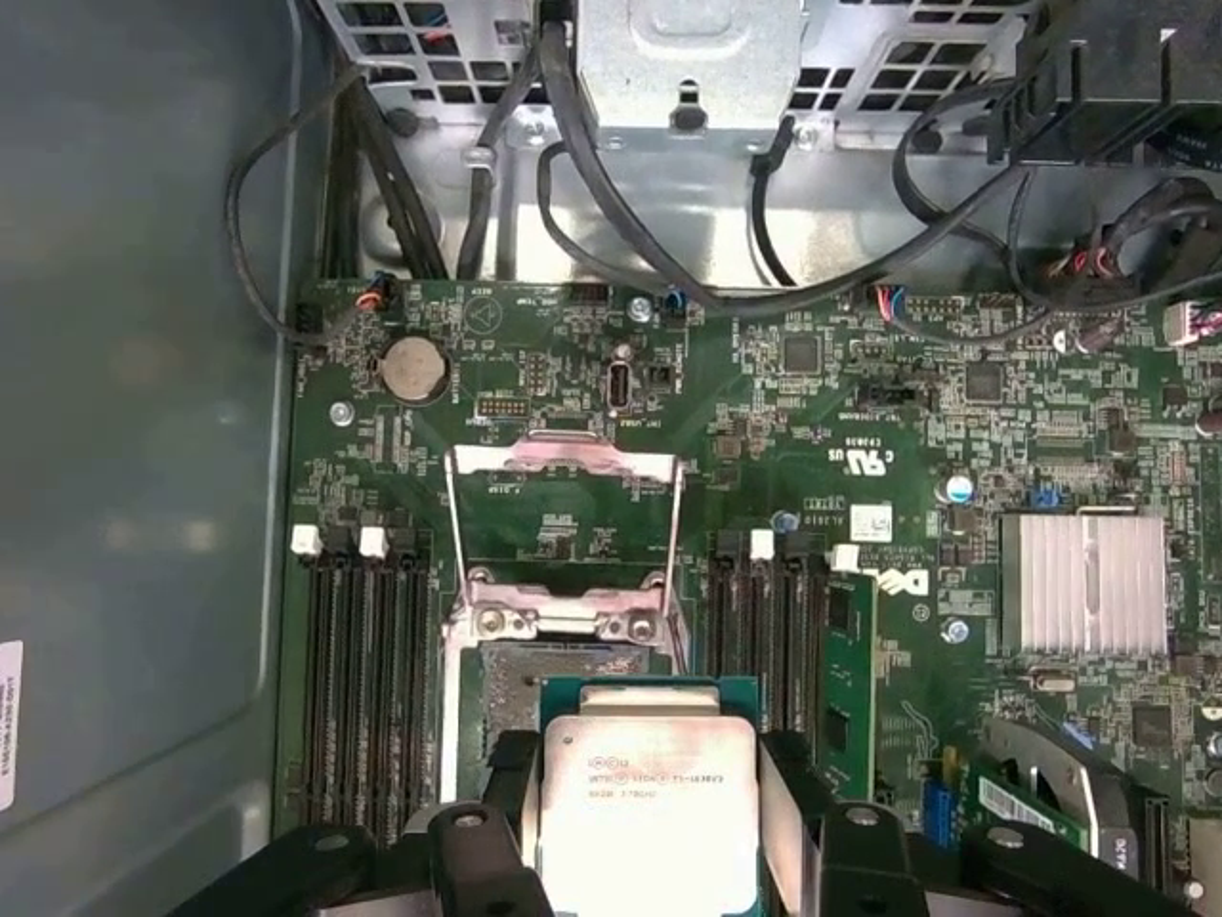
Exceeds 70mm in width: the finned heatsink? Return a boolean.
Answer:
False
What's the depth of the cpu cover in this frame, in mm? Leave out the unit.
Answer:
240
